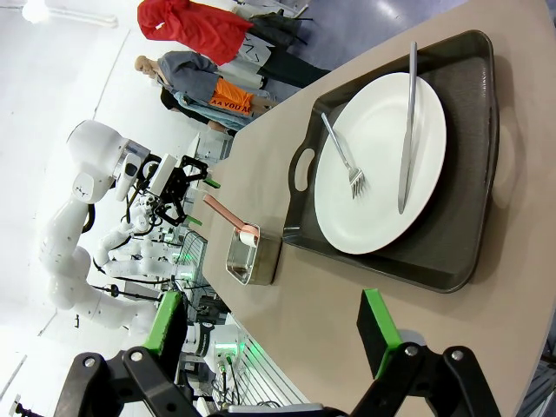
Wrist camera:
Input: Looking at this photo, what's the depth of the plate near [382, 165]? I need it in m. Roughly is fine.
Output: 0.40 m
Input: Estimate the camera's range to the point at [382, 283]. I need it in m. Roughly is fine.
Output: 0.37 m
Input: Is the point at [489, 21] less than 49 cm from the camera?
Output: Yes
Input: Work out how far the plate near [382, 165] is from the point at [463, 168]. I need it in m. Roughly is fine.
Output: 0.13 m
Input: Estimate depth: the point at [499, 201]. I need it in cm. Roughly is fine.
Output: 25 cm
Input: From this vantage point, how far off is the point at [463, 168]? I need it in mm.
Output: 293 mm
